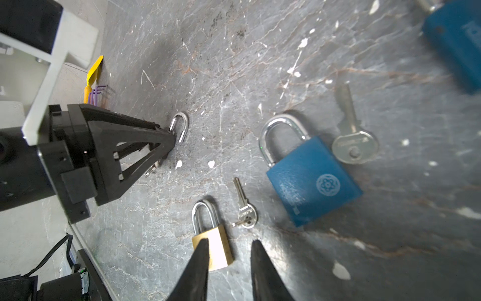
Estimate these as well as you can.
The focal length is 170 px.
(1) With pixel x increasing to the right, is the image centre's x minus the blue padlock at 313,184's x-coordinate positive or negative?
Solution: negative
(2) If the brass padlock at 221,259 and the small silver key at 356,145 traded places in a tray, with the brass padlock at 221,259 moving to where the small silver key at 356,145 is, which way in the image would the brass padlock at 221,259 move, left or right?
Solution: right
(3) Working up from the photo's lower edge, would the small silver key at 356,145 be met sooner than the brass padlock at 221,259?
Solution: no
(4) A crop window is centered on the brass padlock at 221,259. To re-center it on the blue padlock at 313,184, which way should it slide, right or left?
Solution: right
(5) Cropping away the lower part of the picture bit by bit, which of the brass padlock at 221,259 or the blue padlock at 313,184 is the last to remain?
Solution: the blue padlock
